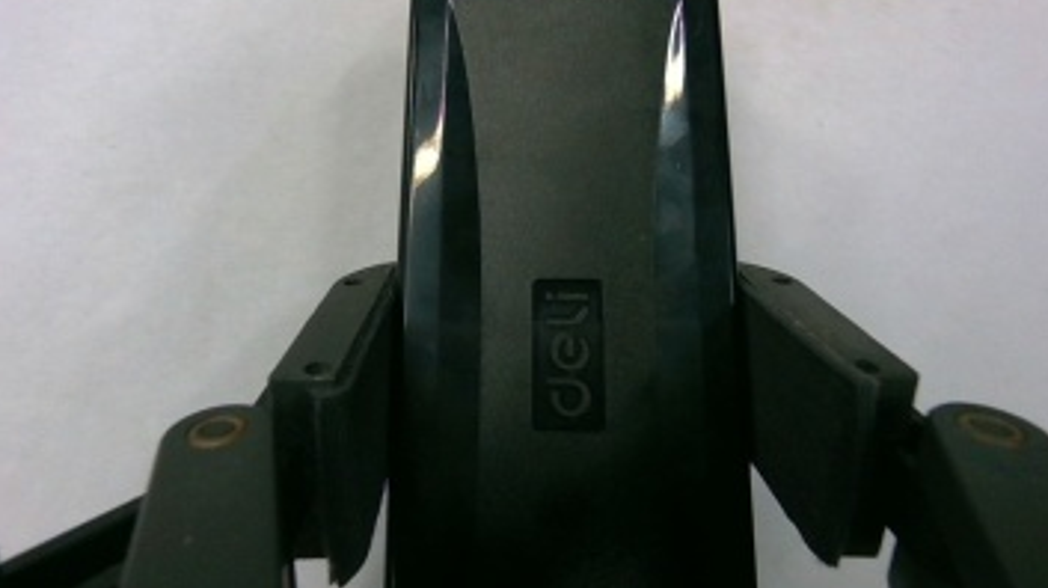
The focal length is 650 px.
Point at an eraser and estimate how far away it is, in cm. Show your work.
Position in the image: (568, 298)
Opposite edges: (402, 292), (734, 292)
Span in pixels = 734 - 402 = 332 px
Actual span: about 4.4 cm
Distance = focal length * actual span / span in pixels = 650 * 4.4 / 332 = 8.6 cm
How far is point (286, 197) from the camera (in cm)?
12.6
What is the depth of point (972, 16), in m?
0.130
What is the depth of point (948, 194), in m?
0.122
